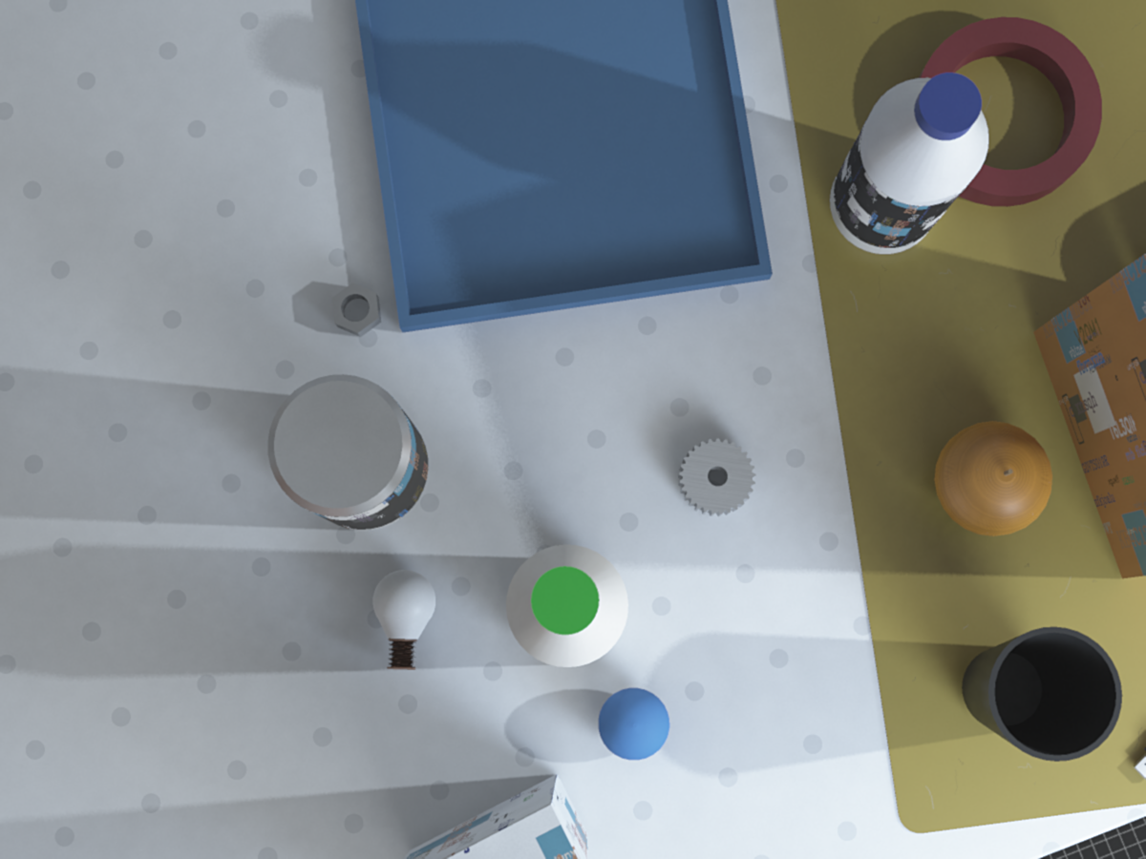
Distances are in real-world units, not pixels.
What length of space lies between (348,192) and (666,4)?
0.219 meters

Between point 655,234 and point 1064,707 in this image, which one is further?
point 655,234

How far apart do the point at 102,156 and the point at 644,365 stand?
342 mm

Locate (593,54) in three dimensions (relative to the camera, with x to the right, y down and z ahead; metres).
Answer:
(0.012, -0.222, 1.024)

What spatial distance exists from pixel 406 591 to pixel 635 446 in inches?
6.17

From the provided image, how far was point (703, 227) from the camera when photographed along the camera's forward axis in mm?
1011

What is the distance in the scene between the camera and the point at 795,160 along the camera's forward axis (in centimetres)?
101.8

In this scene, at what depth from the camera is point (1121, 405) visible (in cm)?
89.7

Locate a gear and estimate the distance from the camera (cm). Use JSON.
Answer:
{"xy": [724, 463], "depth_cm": 97.8}

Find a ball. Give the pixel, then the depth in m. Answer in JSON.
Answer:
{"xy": [633, 723], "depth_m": 0.939}

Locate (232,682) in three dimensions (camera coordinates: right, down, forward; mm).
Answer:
(-193, 144, 982)

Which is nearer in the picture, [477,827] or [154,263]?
[477,827]

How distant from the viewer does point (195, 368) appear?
1005 mm

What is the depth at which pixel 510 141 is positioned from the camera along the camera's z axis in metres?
1.018

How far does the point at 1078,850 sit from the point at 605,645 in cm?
123.6

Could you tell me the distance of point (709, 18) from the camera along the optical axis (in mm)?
1026

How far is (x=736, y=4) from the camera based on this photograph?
1.031 m

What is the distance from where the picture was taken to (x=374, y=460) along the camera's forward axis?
88.7cm

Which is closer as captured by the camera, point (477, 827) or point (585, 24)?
point (477, 827)
